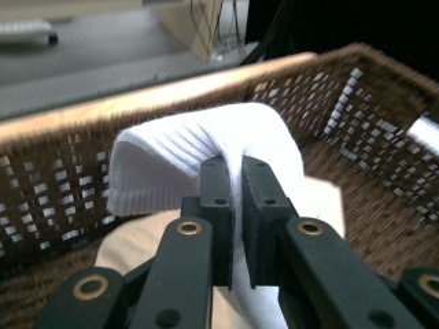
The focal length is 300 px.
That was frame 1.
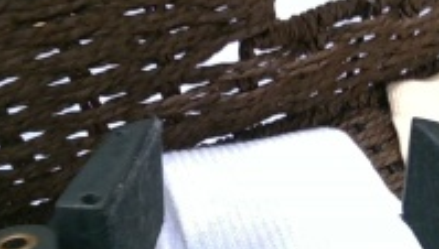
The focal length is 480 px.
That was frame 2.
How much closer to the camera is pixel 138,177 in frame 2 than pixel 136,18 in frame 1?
186.9 cm
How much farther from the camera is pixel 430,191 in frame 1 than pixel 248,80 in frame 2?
12.3 cm
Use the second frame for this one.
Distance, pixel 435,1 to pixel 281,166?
9.7 cm
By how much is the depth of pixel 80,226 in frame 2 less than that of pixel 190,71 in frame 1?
152.7 cm
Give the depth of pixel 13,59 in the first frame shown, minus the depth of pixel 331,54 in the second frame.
126.8 cm
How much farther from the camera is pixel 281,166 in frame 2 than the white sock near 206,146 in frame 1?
3.6 cm
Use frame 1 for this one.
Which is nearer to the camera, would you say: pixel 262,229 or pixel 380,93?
pixel 262,229
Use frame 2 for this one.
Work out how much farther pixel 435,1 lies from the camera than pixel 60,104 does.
3.4 cm
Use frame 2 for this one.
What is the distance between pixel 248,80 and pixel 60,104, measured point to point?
6.6 cm
